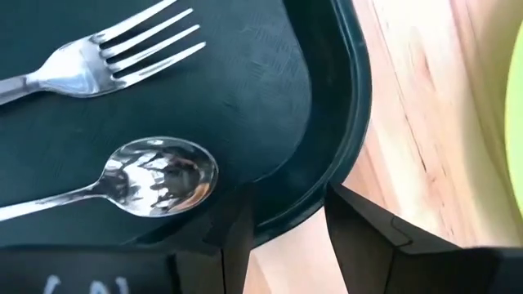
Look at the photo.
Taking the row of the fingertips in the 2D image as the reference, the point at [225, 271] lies below it.
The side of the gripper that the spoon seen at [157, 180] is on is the left.
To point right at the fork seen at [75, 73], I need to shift 0.090 m to the left and 0.047 m up.
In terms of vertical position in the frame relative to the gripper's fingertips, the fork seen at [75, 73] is further up.
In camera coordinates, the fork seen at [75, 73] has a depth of 0.110 m.
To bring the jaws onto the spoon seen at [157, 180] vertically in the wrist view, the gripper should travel 0.006 m up.
